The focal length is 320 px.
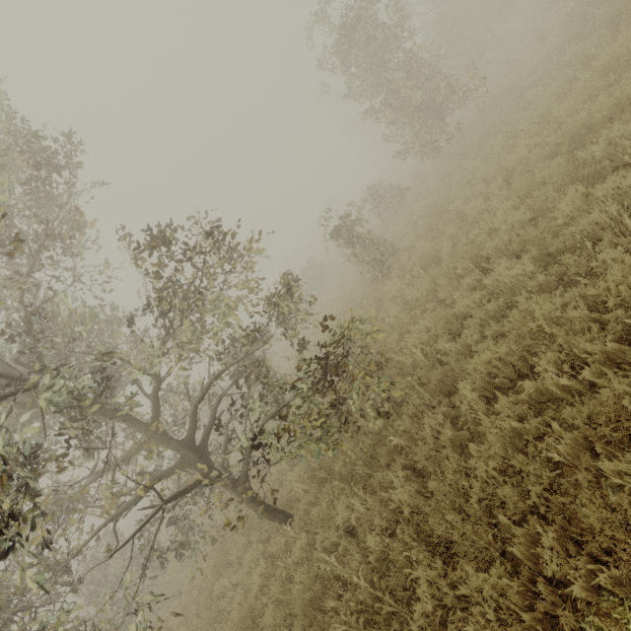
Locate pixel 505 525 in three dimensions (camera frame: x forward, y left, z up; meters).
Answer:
(3.40, -2.05, -2.27)

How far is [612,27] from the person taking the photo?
7.61m

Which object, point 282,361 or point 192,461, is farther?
point 282,361

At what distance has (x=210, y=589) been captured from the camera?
8516 millimetres

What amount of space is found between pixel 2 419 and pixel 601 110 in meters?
10.4

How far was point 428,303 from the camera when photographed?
25.3 ft

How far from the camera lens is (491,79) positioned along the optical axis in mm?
15242

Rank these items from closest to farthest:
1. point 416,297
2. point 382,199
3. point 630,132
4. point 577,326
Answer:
1. point 577,326
2. point 630,132
3. point 416,297
4. point 382,199

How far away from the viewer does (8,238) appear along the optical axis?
5465 mm

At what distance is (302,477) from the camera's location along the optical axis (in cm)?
709

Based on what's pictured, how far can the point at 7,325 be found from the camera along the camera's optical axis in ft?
15.1

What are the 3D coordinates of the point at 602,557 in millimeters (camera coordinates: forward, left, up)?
(2504, -2281, -1921)

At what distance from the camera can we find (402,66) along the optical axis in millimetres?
11484

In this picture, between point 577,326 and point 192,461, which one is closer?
point 577,326

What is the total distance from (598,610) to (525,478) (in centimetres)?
106

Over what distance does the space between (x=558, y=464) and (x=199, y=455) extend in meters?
5.99

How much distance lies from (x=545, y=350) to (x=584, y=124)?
196 inches

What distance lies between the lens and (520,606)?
2.91 m

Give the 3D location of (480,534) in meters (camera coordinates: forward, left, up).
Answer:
(3.44, -1.80, -2.39)

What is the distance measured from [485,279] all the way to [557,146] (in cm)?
378

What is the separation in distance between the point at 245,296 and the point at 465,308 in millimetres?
4101

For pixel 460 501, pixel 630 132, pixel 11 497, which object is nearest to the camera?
pixel 11 497

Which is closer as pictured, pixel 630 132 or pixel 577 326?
pixel 577 326
